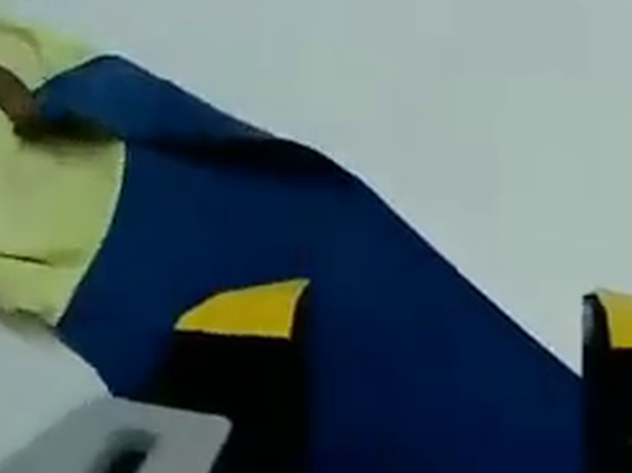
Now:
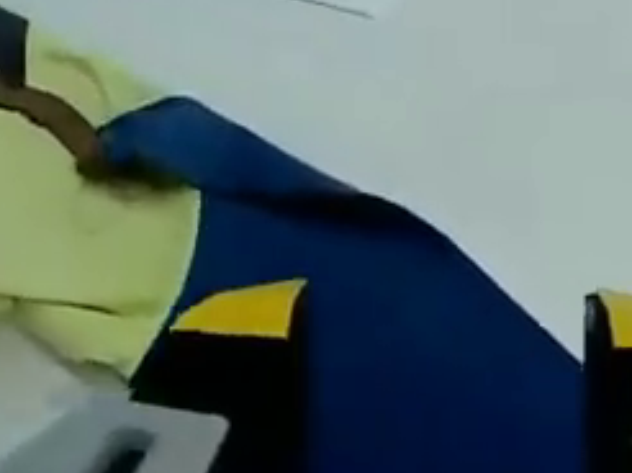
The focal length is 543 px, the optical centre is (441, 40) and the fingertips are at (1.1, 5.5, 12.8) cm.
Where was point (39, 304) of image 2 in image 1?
out of view
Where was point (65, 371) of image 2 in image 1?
out of view
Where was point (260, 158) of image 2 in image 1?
[185, 110]
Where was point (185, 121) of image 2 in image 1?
[116, 80]
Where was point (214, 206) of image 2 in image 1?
[137, 156]
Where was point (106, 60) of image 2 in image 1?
[46, 28]
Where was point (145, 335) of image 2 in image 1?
[68, 283]
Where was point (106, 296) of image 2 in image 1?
[37, 247]
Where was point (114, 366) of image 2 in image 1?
[40, 314]
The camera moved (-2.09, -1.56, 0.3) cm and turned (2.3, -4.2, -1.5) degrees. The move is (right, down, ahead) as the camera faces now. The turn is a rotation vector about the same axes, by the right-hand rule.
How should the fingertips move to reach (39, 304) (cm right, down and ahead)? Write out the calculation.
In image 1: out of view, so can't triangulate
Depth by eye ≈ 14.9 cm
Right of the camera ≈ -15.6 cm
Down from the camera ≈ 10.2 cm
From the fingertips = (right, down, depth) − fingertips = (-15.6, 10.2, 14.9) − (1.1, 5.5, 12.8) = (-16.7, 4.7, 2.1) cm
Would closing now pinch that exact spot? no
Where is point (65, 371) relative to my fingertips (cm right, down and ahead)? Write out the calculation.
In image 1: out of view, so can't triangulate
Depth by eye ≈ 14.9 cm
Right of the camera ≈ -15.2 cm
Down from the camera ≈ 13.3 cm
From the fingertips = (right, down, depth) − fingertips = (-15.2, 13.3, 14.9) − (1.1, 5.5, 12.8) = (-16.3, 7.8, 2.1) cm
Would closing now pinch that exact spot? no
